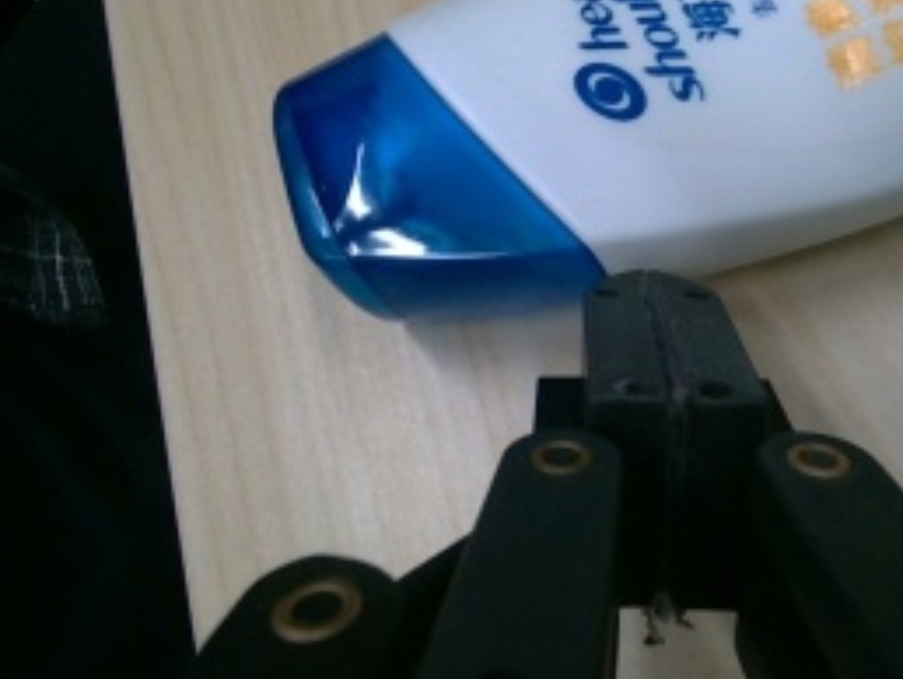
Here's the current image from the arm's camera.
Which word wrongly describes where the blue cap located at [432, 236] is relative to the bottle located at [862, 26], right or left?
A) left B) right
B
If I put my fingers on the left side of the blue cap located at [432, 236], from the camera's view, are they between the blue cap located at [432, 236] and the bottle located at [862, 26]?
A) yes B) no
B
If rows were numbered upward starting from the bottom edge, which of the blue cap located at [432, 236] or the bottle located at [862, 26] would be in a lower-numbered row?
A) the blue cap B) the bottle
A
